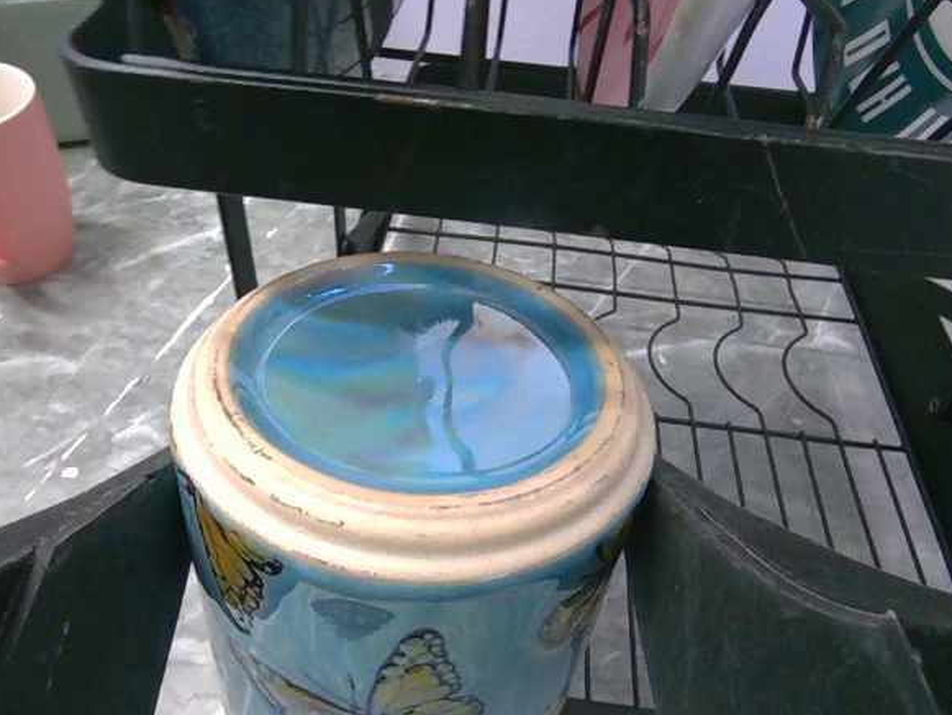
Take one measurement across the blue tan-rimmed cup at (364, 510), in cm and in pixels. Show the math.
Real span ≈ 6.7 cm
Edges: (185, 510), (630, 510)
Span in pixels = 630 − 185 = 445 px
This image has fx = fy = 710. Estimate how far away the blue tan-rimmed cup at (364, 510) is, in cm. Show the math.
Distance = focal length × real span / span in pixels = 710 × 6.7 / 445 = 10.7 cm
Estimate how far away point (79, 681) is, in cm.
9.4
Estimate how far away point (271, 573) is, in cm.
9.9
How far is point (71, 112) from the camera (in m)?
0.50
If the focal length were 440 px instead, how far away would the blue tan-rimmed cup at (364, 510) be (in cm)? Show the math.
Distance = focal length × real span / span in pixels = 440 × 6.7 / 445 = 6.6 cm
